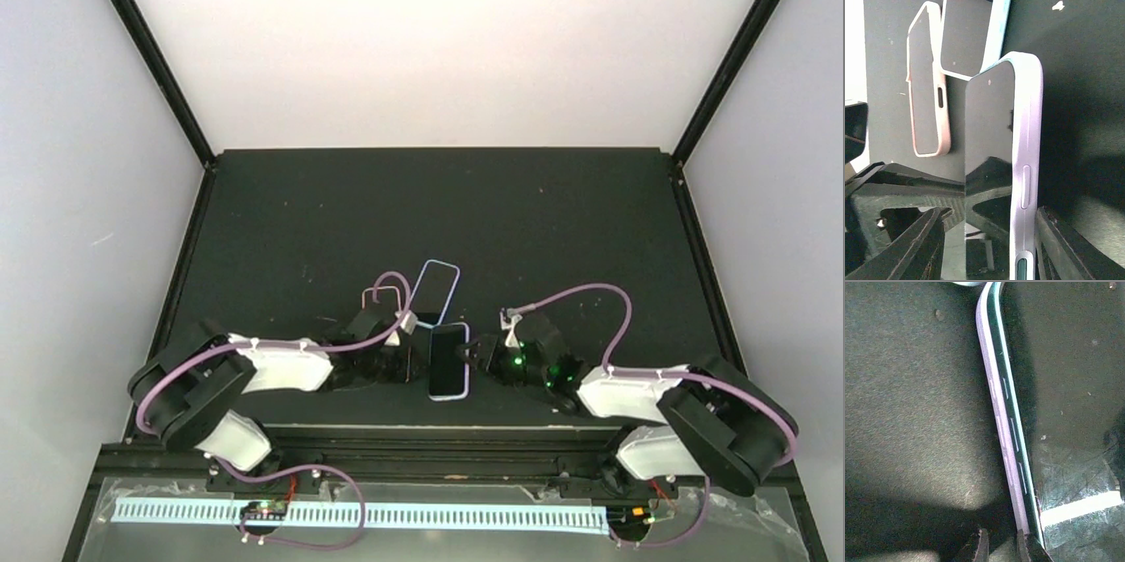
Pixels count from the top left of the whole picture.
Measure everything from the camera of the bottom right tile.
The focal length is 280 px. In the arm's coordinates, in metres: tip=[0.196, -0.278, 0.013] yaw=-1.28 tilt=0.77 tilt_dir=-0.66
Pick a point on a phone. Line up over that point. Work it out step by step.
Phone: pixel (1099, 423)
Where the gripper would land: (992, 543)
Offset right in the picture ≈ 0.048 m
Offset up in the picture ≈ 0.045 m
Picture right, in the arm's axes = (cos(yaw), sin(yaw)) = (cos(-1.28), sin(-1.28)) = (0.287, -0.958)
Picture up, in the arm's axes = (-sin(yaw), cos(yaw)) = (0.958, 0.287)
Move = offset right · picture right + offset up · picture up = 0.048 · (0.287, -0.958) + 0.045 · (0.958, 0.287) = (0.057, -0.033) m
Goal = tip + move = (0.196, -0.278) + (0.057, -0.033) = (0.253, -0.311) m
Distance to move = √(0.057² + (-0.033)²) = 0.066 m
Already lined up (within 0.02 m)? 0.066 ≥ 0.02, so no
